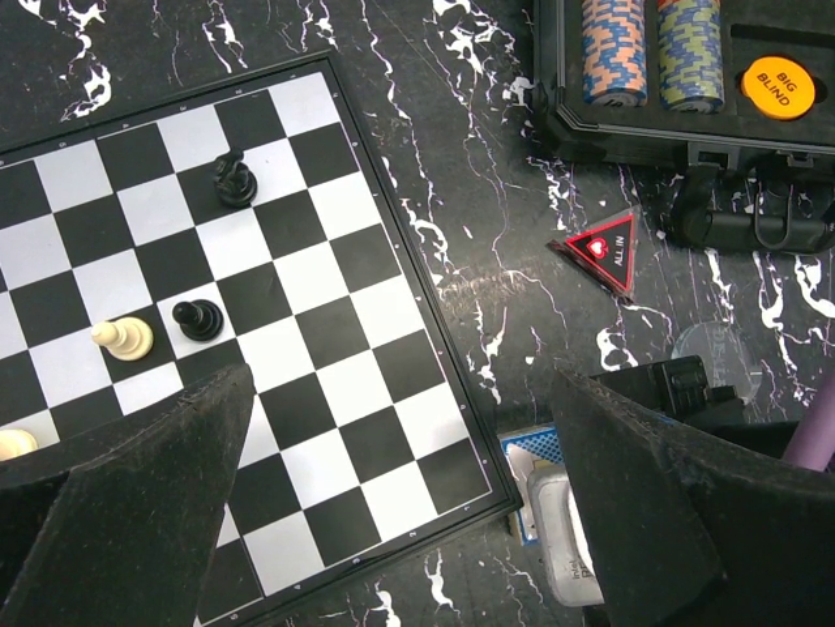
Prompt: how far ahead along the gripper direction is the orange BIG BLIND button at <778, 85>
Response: Approx. 10.4 inches.

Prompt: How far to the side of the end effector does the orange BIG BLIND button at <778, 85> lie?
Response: Probably 10.1 inches to the right.

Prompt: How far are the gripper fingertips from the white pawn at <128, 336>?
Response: My estimate: 7.6 inches.

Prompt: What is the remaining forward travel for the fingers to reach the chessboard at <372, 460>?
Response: The chessboard at <372, 460>: 1.8 inches.

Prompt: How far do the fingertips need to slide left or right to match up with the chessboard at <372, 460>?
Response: Probably 0.8 inches to the left.

